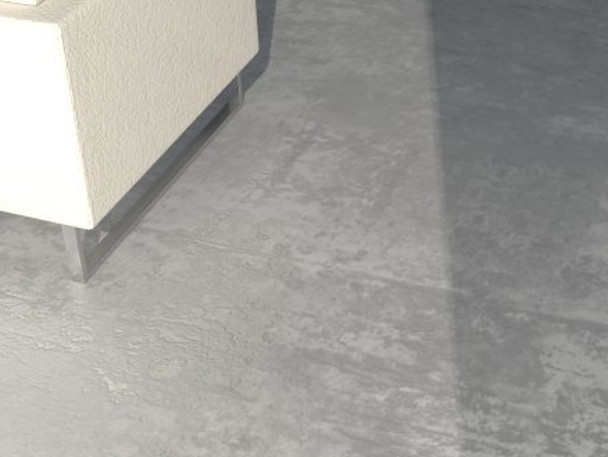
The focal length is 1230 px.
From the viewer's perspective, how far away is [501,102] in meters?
3.04

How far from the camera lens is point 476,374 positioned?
224cm

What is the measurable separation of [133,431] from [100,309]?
36 cm

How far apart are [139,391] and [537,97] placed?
4.42 feet

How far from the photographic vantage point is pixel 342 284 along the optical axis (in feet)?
8.11

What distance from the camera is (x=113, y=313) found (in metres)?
2.43

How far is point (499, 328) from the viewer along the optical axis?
7.67 feet

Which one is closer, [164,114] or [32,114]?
[32,114]

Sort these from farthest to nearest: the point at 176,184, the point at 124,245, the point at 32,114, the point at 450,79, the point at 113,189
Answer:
the point at 450,79
the point at 176,184
the point at 124,245
the point at 113,189
the point at 32,114

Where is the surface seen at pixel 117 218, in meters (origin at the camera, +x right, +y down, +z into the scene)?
(-0.41, -0.02, 2.70)

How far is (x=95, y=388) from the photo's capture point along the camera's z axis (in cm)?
225

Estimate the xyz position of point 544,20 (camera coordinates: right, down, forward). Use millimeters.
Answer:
(668, -578, 3405)

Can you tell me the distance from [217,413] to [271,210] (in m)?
0.64

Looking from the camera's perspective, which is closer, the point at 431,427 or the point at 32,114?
the point at 431,427

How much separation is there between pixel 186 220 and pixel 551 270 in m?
0.79

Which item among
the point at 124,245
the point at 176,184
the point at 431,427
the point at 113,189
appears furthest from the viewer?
the point at 176,184

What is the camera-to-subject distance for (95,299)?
2.47 meters

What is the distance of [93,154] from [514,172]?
3.21ft

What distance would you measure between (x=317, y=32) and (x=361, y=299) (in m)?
1.19

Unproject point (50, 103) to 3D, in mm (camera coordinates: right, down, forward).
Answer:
(-463, -228, 2247)

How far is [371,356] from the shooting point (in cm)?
229

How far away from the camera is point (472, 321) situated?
7.74 feet

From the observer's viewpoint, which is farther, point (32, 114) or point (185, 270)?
point (185, 270)
